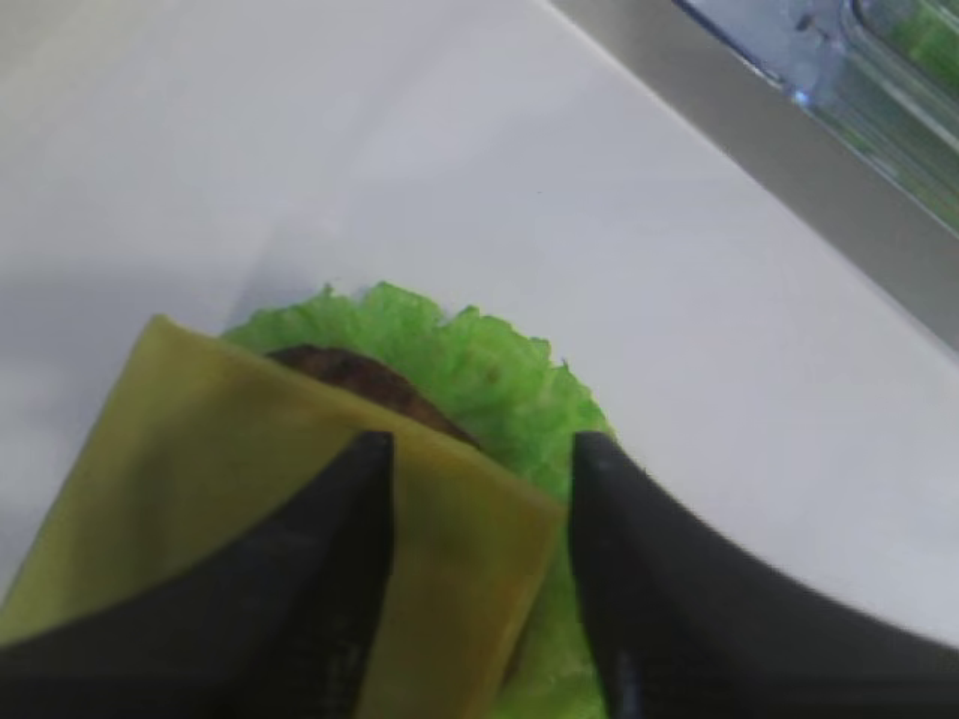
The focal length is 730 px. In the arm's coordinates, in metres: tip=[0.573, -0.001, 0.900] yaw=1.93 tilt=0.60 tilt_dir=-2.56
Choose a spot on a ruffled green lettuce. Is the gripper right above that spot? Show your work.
Ruffled green lettuce: at (495, 375)
Where the gripper would land: (494, 486)
Offset right in the image ≈ -0.003 m
Offset up in the image ≈ 0.024 m
Image right, in the arm's axes = (cos(yaw), sin(yaw)) = (cos(1.93), sin(1.93)) = (-0.352, 0.936)
Image up, in the arm's axes = (-sin(yaw), cos(yaw)) = (-0.936, -0.352)
Move = offset right × image right + offset up × image up = -0.003 × (-0.352, 0.936) + 0.024 × (-0.936, -0.352) = (-0.021, -0.011) m
New position = tip + move = (0.573, -0.001) + (-0.021, -0.011) = (0.552, -0.012) m
Length of the move = √((-0.021)² + (-0.011)²) = 0.024 m
Lined up (within 0.02 m)? 0.024 ≥ 0.02, so no
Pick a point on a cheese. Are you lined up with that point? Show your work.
Cheese: at (270, 493)
Where the gripper would land: (494, 486)
Offset right in the image ≈ -0.042 m
Offset up in the image ≈ -0.001 m
Image right, in the arm's axes = (cos(yaw), sin(yaw)) = (cos(1.93), sin(1.93)) = (-0.352, 0.936)
Image up, in the arm's axes = (-sin(yaw), cos(yaw)) = (-0.936, -0.352)
Move = offset right × image right + offset up × image up = -0.042 × (-0.352, 0.936) + (-0.001) × (-0.936, -0.352) = (0.016, -0.039) m
New position = tip + move = (0.573, -0.001) + (0.016, -0.039) = (0.589, -0.040) m
Length of the move = √(0.016² + (-0.039)²) = 0.042 m
Lined up (within 0.02 m)? 0.042 ≥ 0.02, so no
